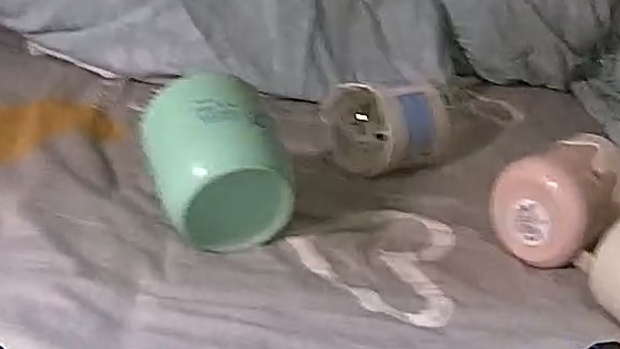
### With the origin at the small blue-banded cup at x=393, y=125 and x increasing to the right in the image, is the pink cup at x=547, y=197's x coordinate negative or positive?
positive

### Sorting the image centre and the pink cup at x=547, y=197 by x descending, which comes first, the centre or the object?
the object

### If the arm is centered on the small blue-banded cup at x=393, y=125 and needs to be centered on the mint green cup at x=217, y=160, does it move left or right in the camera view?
left

